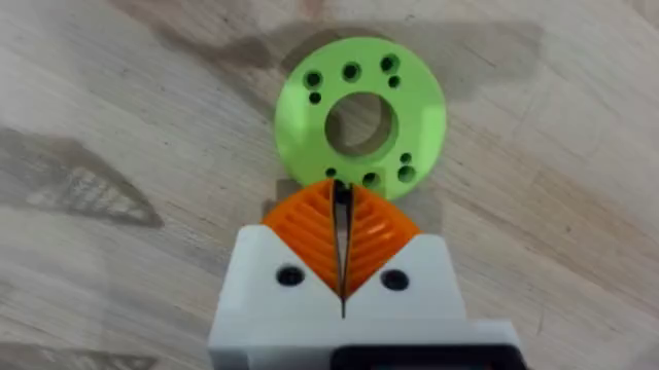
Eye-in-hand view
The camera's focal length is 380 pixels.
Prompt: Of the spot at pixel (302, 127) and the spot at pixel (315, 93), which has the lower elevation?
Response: The spot at pixel (315, 93)

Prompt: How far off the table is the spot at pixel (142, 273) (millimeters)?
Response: 0 mm

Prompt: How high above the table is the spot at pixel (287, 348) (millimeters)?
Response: 145 mm

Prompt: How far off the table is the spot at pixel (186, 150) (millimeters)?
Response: 0 mm

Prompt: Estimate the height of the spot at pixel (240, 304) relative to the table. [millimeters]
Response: 125 mm

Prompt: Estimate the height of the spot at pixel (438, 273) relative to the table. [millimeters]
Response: 114 mm

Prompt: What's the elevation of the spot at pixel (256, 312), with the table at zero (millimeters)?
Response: 128 mm

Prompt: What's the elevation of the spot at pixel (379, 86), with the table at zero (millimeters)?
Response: 21 mm

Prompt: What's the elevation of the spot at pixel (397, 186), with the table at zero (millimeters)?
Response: 27 mm

